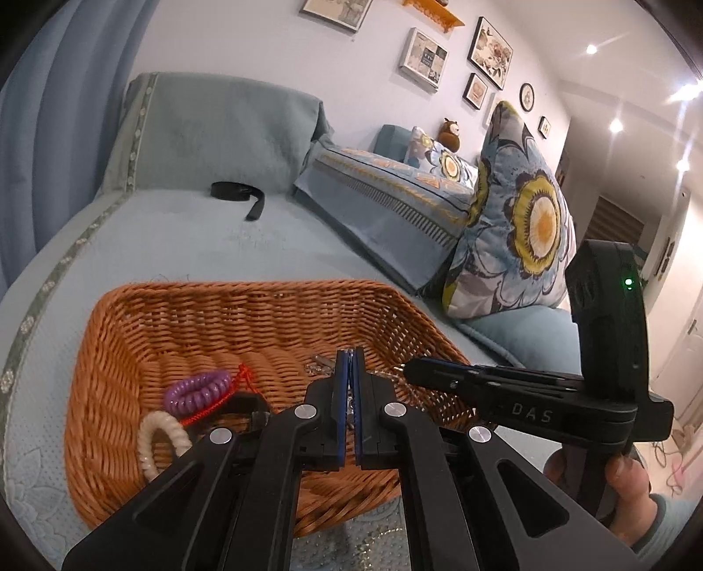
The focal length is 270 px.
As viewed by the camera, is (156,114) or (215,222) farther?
(156,114)

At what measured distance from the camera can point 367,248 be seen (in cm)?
60.0

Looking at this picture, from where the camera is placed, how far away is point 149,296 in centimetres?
17.2

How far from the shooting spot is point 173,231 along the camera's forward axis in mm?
427

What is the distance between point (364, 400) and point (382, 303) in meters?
0.20

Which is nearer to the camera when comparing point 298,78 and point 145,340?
point 145,340

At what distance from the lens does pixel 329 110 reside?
1.05 metres

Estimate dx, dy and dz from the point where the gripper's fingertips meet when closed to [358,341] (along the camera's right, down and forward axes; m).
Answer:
(0.008, 0.019, 0.154)

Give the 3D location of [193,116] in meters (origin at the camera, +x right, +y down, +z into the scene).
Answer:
(-0.543, -0.600, 0.670)

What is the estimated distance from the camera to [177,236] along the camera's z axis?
1.361ft

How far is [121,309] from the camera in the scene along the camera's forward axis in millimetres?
154

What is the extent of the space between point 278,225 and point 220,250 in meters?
0.22

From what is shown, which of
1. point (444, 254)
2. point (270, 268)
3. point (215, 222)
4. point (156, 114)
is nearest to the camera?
point (270, 268)

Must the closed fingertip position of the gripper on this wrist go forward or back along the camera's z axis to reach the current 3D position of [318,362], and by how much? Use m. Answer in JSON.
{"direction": "forward", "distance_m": 0.104}

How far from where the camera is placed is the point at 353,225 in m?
0.67

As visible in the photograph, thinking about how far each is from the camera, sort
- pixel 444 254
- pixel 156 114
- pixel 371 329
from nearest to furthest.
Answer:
pixel 371 329 → pixel 444 254 → pixel 156 114

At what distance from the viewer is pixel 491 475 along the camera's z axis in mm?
49

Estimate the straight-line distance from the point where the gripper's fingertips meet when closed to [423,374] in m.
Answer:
0.06

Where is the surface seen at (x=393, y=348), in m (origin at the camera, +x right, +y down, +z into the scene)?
(0.044, 0.060, 0.271)

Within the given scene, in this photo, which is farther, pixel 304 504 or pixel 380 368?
pixel 380 368

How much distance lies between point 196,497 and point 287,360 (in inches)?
7.52

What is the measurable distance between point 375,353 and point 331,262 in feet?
0.87

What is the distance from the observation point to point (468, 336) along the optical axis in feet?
1.39

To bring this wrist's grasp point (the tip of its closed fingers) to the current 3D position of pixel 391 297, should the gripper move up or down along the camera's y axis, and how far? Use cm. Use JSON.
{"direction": "up", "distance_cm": 2.7}

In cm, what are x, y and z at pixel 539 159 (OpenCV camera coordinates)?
(31.5, -22.0, 33.2)

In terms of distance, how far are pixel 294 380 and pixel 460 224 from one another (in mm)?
405

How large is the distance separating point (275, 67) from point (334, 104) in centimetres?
34.1
